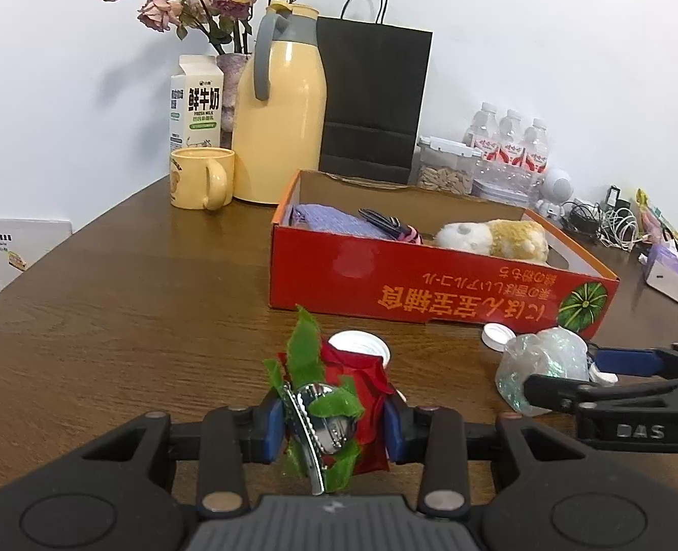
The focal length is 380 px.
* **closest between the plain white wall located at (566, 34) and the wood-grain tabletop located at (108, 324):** the wood-grain tabletop
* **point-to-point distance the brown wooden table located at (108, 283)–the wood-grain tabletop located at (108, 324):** 2.7 inches
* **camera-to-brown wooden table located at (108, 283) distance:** 12.1 inches
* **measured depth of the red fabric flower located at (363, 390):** 5.0 inches
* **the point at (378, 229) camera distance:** 15.5 inches
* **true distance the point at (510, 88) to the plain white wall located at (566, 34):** 8.8 inches
